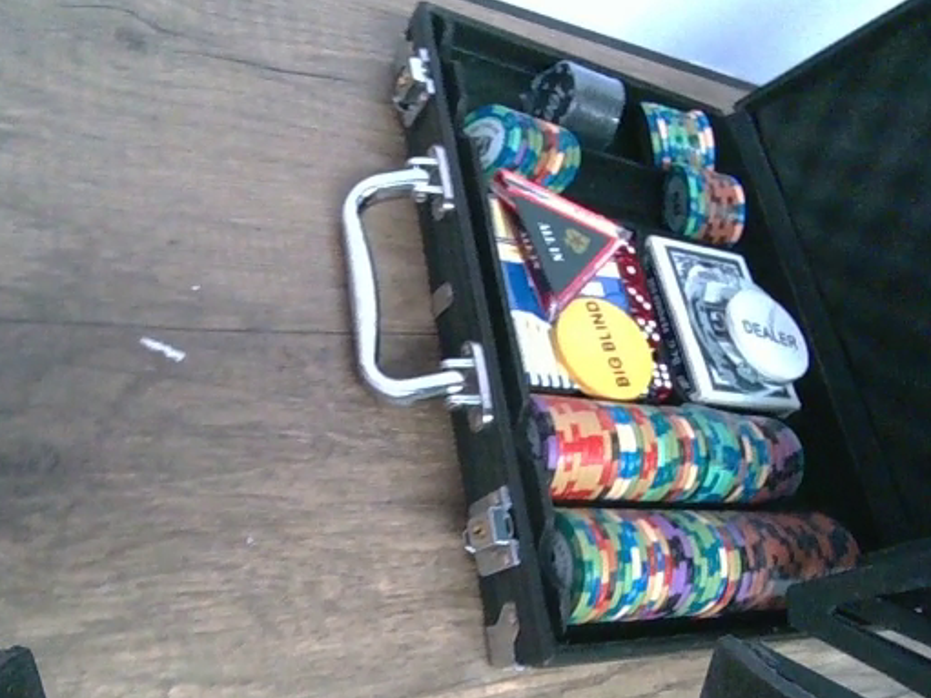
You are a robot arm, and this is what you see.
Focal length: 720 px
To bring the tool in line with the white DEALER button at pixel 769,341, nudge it right.
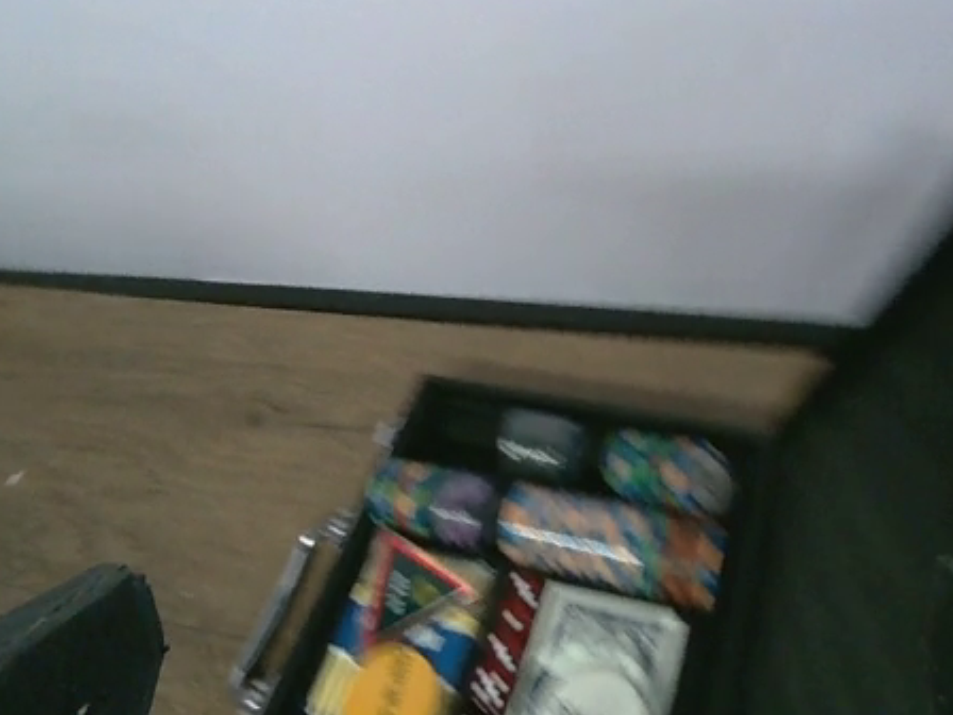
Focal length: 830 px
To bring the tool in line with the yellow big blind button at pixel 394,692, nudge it left.
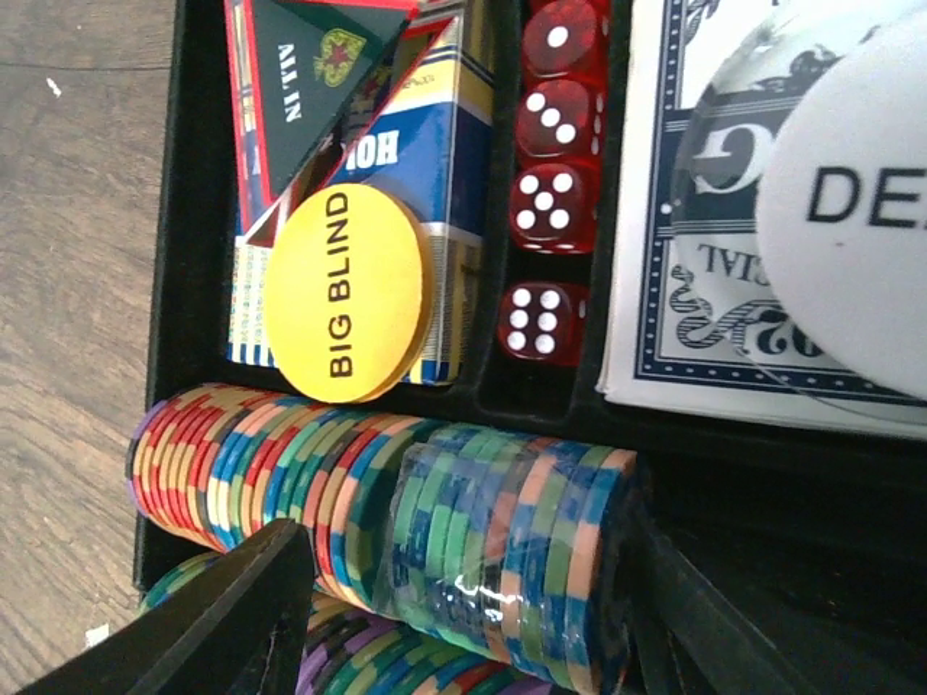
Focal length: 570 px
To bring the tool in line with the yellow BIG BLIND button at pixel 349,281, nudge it left.
